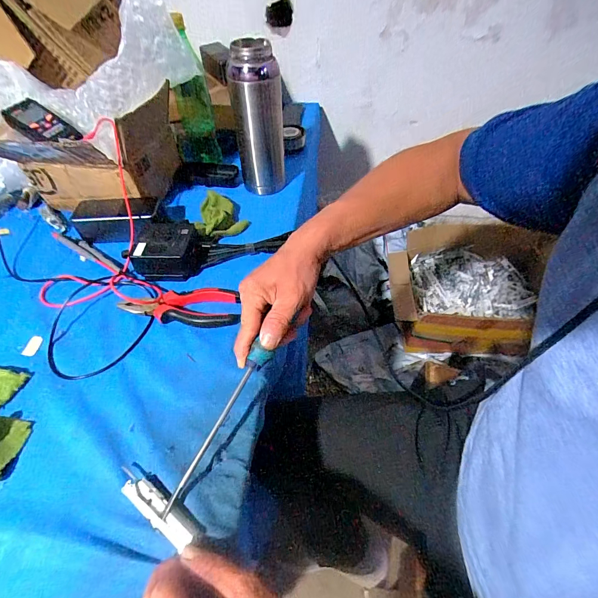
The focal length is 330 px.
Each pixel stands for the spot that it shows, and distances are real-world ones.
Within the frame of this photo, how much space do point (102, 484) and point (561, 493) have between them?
387mm

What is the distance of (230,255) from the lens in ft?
1.619

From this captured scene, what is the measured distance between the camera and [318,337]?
1.082m

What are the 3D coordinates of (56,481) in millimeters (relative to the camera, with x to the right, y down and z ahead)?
(-232, 175, 319)

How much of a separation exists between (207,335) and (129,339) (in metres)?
0.098

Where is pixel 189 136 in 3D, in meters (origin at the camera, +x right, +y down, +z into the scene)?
(-0.215, -0.320, 0.654)

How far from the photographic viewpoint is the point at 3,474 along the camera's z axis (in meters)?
0.322

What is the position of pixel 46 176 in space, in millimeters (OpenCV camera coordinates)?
(-401, -194, 528)

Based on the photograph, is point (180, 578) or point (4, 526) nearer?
point (180, 578)

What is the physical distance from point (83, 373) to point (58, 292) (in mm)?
149

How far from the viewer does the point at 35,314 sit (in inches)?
17.67

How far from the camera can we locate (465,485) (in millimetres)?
368

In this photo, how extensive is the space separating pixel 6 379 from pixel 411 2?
0.966m

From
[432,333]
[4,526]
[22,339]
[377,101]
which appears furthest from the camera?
[432,333]

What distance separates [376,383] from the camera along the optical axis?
1.000 m

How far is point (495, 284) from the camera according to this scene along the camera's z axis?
3.348ft

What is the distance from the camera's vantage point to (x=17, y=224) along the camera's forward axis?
56.8cm

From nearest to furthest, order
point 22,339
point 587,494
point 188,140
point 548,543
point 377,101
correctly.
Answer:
1. point 587,494
2. point 548,543
3. point 22,339
4. point 188,140
5. point 377,101

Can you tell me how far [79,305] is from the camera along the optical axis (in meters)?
0.451

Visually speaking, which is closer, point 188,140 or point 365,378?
point 188,140

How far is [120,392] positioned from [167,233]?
0.726 feet

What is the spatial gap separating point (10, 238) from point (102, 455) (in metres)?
0.427

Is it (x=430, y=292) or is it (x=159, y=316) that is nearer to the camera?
(x=159, y=316)
